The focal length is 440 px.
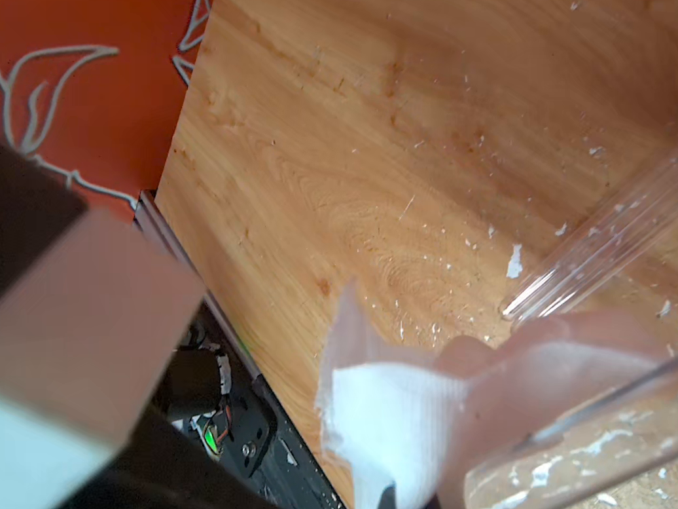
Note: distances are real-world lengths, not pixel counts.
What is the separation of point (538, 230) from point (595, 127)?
0.200 ft

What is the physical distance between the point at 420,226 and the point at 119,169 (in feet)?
1.67

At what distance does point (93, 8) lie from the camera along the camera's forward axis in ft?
1.83

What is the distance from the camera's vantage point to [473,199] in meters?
0.28

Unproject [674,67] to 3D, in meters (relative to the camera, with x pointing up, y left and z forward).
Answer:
(0.088, -0.169, 0.196)

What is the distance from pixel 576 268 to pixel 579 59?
111mm

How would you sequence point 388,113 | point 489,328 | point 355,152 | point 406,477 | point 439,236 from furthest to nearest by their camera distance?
1. point 355,152
2. point 388,113
3. point 439,236
4. point 489,328
5. point 406,477

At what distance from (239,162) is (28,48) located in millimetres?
267

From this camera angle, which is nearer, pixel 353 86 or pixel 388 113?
pixel 388 113

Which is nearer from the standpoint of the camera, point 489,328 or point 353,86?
point 489,328

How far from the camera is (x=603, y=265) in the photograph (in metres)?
0.22

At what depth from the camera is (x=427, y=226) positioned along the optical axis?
0.31 metres

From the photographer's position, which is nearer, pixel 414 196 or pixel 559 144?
pixel 559 144

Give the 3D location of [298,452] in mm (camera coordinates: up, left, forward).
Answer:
(-166, 32, 405)

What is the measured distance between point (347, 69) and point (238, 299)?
246 millimetres

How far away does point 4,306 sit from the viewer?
58 mm

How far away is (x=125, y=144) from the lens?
0.66 metres

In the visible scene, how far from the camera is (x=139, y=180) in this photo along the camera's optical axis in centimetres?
69.1

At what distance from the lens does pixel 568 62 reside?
237mm

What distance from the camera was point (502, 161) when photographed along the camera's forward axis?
265 mm

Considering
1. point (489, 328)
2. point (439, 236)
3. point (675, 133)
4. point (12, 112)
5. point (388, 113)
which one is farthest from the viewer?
point (12, 112)

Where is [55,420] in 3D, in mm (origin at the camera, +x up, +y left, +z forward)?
(-18, 31, 56)

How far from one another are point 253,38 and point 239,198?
0.16 meters
